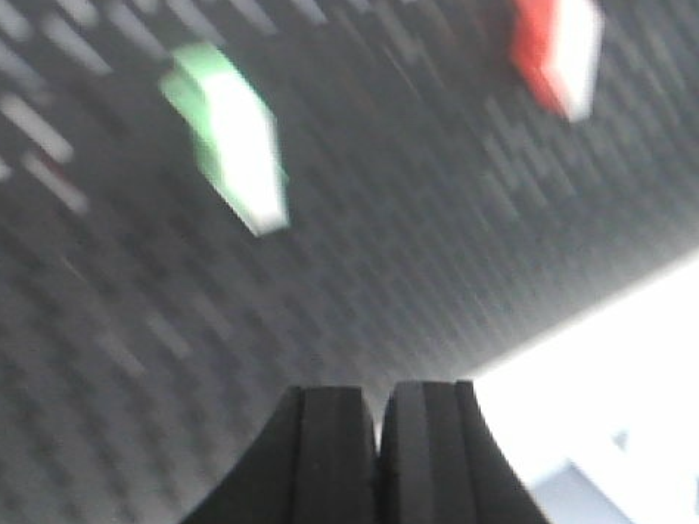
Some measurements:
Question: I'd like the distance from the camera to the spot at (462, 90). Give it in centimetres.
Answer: About 27 centimetres

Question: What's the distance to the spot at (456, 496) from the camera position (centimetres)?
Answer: About 8 centimetres

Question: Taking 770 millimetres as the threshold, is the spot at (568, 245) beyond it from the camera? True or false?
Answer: False

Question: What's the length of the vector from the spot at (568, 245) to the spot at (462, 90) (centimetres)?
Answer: About 11 centimetres

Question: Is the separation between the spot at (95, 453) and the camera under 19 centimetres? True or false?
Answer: False

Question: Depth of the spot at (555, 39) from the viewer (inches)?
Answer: About 10 inches

